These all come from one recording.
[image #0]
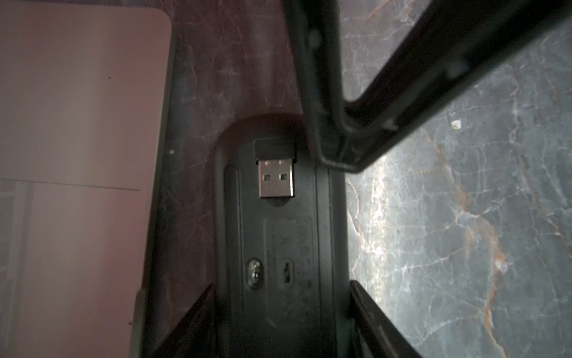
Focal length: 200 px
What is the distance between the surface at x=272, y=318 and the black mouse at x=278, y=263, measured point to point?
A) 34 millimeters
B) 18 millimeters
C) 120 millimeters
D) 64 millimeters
B)

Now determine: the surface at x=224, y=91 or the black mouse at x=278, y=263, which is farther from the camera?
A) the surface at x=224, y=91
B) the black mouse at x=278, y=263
A)

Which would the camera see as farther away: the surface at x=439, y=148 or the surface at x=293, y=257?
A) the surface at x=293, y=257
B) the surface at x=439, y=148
B)

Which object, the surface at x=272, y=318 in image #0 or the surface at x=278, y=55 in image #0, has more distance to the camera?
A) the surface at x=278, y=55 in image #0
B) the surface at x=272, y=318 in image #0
A)

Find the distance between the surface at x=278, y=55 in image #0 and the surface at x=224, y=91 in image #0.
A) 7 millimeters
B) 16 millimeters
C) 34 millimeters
C)

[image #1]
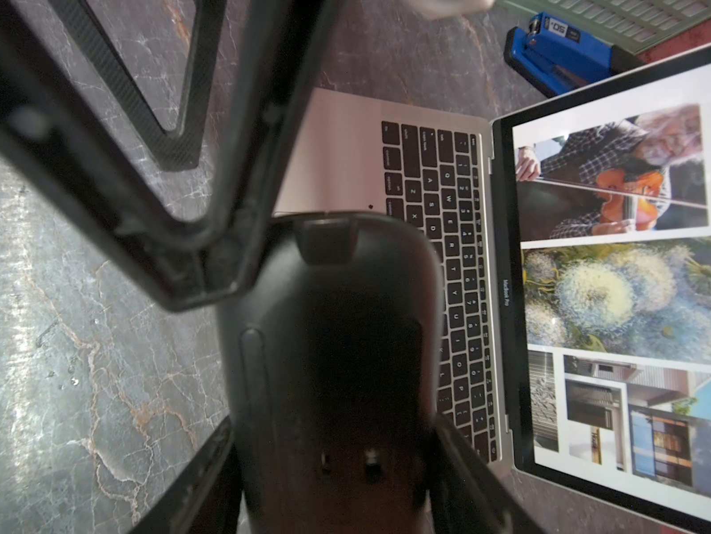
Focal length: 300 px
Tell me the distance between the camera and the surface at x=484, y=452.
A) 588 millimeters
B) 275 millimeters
B)

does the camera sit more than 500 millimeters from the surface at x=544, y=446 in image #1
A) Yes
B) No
B)

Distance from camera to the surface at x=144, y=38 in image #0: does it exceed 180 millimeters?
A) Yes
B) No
B)

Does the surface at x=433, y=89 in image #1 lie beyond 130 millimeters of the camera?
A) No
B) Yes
B)

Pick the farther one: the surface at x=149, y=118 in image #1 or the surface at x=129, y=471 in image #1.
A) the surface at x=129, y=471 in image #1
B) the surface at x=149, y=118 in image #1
A)

